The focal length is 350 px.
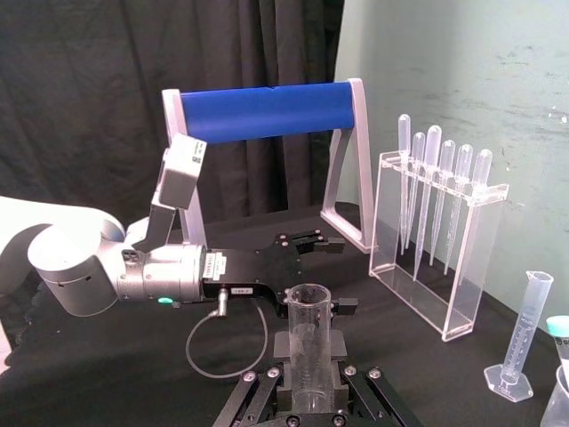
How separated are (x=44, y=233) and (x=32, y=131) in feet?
3.121

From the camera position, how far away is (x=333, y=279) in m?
0.527

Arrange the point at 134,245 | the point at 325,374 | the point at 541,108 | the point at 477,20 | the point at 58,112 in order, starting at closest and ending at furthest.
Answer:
the point at 325,374 < the point at 134,245 < the point at 541,108 < the point at 477,20 < the point at 58,112

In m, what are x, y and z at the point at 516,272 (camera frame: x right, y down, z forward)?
(0.482, 0.113, 0.733)

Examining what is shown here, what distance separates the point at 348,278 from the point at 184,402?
0.282 metres

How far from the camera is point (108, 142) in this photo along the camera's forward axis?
3.559 feet

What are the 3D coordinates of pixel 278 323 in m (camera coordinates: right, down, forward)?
(-0.012, 0.133, 0.447)

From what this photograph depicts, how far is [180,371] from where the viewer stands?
0.383m

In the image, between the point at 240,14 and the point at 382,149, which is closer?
the point at 240,14

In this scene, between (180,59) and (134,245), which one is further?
(180,59)

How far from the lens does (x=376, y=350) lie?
1.312ft

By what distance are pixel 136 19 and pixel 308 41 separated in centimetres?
53.2

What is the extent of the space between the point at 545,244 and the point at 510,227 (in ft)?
0.252

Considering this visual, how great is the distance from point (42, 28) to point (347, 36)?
35.87 inches

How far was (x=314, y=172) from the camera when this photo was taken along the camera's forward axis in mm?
877

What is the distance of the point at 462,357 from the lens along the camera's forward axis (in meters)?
0.386

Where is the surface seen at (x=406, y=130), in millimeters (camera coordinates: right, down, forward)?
(145, -109, 426)

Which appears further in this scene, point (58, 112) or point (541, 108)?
point (58, 112)

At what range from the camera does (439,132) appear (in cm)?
38.9

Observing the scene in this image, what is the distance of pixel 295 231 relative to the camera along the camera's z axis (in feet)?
2.196

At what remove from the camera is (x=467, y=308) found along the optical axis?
0.400m

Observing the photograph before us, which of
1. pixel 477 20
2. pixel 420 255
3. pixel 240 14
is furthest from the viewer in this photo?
pixel 240 14

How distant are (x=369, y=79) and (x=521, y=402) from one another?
996 mm
